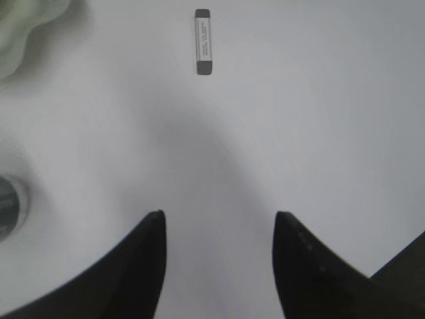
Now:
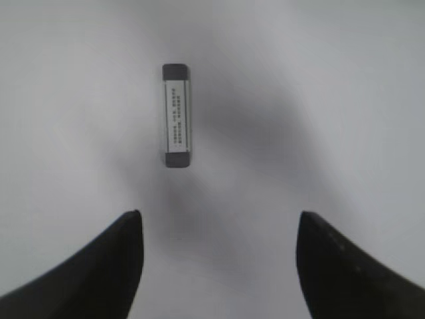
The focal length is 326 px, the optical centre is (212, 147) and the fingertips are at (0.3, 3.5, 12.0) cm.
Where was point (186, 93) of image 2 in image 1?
[210, 25]
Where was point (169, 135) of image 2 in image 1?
[200, 50]
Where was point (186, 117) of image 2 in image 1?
[210, 39]
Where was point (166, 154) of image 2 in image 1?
[198, 62]
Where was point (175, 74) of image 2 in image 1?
[203, 14]
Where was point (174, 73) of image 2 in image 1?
[202, 13]
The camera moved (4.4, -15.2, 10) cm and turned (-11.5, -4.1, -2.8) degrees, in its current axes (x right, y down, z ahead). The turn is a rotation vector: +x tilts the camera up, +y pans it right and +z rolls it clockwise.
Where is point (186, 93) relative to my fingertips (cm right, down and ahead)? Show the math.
Match in image 1: (210, 25)
Lens distortion: small
Without the rotation = (210, 25) rotated by (11.5, 4.1, 2.8) degrees = (243, -57)
Shift in y = -57 - 93 = -150 px
Pixels from centre = -57 - 147 = -204 px
Depth = (focal length · move down - pixels from centre · move ahead) / shift = (326 · (-15.2) - (-204) · 10) / (-150) = (-4955.2 - (-2040)) / (-150) = -2915.2 / (-150) = 19.4 cm
Right of the camera = (x - centre x) · depth / focal length = (186 - 212) · 19.4 / 326 = -1.5 cm
Down from the camera = (y - centre y) · depth / focal length = (93 - 147) · 19.4 / 326 = -3.2 cm
From the fingertips = (right, down, depth) - fingertips = (-1.5, -3.2, 19.4) - (0.3, 3.5, 12.0) = (-1.8, -6.7, 7.4) cm
Is that point where the fingertips would close? no
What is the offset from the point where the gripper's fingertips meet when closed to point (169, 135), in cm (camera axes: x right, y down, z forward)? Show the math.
Match in image 1: (200, 50)
Lens distortion: small
Without the rotation = (200, 50) rotated by (11.5, 4.1, 2.8) degrees = (230, -27)
Shift in y = -27 - 135 = -162 px
Pixels from centre = -27 - 147 = -174 px
Depth = (focal length · move down - pixels from centre · move ahead) / shift = (326 · (-15.2) - (-174) · 10) / (-162) = (-4955.2 - (-1740)) / (-162) = -3215.2 / (-162) = 19.8 cm
Right of the camera = (x - centre x) · depth / focal length = (169 - 212) · 19.8 / 326 = -2.6 cm
Down from the camera = (y - centre y) · depth / focal length = (135 - 147) · 19.8 / 326 = -0.7 cm
From the fingertips = (right, down, depth) - fingertips = (-2.6, -0.7, 19.8) - (0.3, 3.5, 12.0) = (-2.9, -4.2, 7.8) cm
Is that point where the fingertips would close? no
